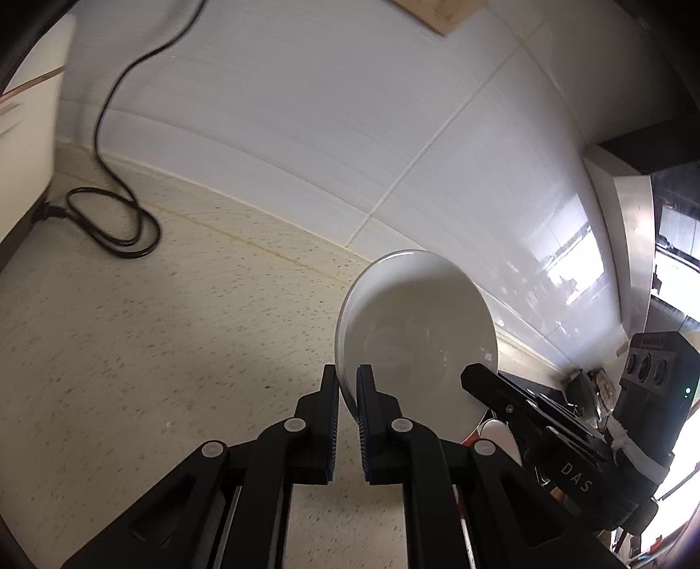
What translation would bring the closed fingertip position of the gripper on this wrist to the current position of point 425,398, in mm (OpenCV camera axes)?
(50, 26, 25)

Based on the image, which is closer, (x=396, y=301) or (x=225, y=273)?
(x=396, y=301)

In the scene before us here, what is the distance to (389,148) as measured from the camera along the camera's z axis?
0.794 ft

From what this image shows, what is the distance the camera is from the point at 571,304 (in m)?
0.476

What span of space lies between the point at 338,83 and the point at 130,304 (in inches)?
10.46

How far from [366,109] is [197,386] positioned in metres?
0.281

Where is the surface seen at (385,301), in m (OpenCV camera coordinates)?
(0.022, 0.000, 0.152)

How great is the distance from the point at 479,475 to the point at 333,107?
11.02 inches

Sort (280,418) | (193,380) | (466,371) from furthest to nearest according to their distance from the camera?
(280,418) → (193,380) → (466,371)

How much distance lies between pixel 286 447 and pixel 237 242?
0.266 metres

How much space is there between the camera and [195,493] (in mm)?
46

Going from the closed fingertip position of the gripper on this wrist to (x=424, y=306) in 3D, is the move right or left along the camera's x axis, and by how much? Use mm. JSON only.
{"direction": "right", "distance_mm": 48}

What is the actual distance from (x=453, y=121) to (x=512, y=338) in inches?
20.04

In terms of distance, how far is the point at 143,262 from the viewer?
0.643ft

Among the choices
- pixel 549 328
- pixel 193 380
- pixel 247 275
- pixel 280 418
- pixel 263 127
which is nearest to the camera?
pixel 193 380

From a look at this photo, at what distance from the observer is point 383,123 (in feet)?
0.728

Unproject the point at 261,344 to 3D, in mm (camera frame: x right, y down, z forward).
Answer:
(-74, 38, 226)

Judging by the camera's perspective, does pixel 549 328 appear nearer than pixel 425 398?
No

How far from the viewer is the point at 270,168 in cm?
24.8

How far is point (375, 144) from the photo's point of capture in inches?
9.39

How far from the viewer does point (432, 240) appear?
0.332 meters

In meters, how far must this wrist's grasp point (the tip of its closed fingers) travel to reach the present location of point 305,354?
0.124

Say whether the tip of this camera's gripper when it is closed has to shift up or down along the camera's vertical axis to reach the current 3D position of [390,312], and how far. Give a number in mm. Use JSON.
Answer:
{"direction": "up", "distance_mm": 28}

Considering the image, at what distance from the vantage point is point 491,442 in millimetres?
65

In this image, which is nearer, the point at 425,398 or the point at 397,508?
the point at 425,398

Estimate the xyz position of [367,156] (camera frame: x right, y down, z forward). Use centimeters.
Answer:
(2.2, -14.8, 24.8)
